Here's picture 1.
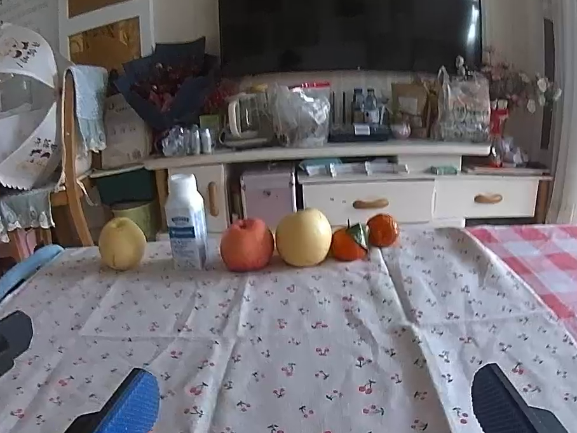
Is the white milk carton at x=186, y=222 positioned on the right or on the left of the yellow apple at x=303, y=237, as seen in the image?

left

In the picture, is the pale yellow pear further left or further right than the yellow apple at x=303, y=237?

left

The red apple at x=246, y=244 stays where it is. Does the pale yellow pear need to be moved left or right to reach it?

right

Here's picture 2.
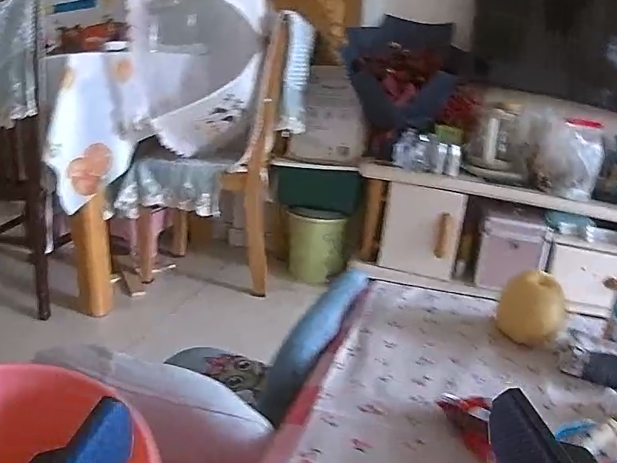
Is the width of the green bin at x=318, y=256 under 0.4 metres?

yes

